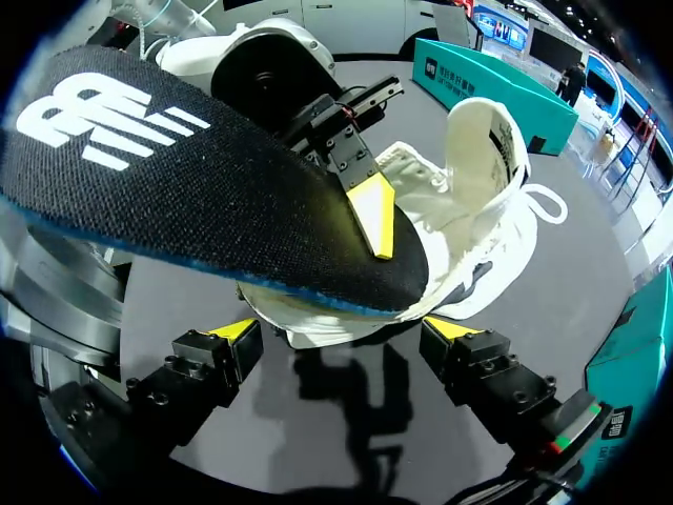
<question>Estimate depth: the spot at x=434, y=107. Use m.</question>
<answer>0.396</answer>
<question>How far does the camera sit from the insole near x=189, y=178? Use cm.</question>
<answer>4.6</answer>
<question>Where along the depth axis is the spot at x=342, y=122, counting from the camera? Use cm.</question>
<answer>12.3</answer>
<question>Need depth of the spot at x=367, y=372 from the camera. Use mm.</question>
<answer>165</answer>
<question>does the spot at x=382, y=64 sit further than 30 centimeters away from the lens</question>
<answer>yes</answer>
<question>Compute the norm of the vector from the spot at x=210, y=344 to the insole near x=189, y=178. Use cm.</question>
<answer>5.6</answer>
